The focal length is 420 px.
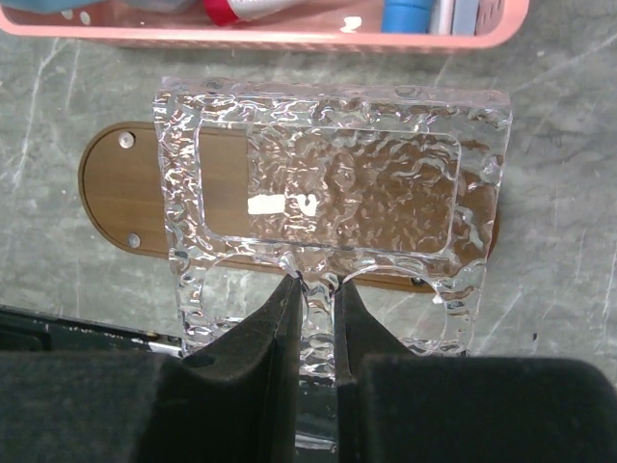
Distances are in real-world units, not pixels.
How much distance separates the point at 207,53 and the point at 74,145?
5.51 inches

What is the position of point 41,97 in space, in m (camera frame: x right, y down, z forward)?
(-0.217, -0.109, 0.353)

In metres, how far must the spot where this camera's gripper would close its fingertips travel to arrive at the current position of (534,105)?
0.214

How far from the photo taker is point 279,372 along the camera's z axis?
8.2cm

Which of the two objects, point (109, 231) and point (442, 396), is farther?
point (109, 231)

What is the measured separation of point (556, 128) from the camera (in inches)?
10.54

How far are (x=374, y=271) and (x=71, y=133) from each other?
0.324 metres

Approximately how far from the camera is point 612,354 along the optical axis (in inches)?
11.51

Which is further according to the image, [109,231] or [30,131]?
[30,131]

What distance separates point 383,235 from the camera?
0.125 meters

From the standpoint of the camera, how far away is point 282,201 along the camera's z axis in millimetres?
127

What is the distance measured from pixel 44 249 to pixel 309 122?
0.363 meters

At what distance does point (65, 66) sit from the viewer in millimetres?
342

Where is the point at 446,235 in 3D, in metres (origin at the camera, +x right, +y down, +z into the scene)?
(0.041, 0.001, 0.122)

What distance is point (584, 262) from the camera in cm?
28.3

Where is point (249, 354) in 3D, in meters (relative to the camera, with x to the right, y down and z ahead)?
(-0.011, 0.023, 0.079)

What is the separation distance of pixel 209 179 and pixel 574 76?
0.255 m

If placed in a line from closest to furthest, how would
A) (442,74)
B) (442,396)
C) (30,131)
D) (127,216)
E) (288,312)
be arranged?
(442,396)
(288,312)
(442,74)
(127,216)
(30,131)

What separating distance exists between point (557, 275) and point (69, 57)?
0.407 m

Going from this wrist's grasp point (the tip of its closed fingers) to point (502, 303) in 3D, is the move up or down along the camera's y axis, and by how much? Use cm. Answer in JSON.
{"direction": "down", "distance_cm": 3.6}

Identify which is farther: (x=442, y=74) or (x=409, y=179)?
(x=442, y=74)

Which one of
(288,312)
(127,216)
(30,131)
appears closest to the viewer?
(288,312)

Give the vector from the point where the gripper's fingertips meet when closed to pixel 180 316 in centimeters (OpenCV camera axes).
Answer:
(-4.9, 1.2, 0.0)

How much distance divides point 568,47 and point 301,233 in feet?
0.794

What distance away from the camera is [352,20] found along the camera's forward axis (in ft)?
0.926

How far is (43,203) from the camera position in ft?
1.237

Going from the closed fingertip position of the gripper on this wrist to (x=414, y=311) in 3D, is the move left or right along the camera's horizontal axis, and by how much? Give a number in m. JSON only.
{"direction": "right", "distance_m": 0.078}
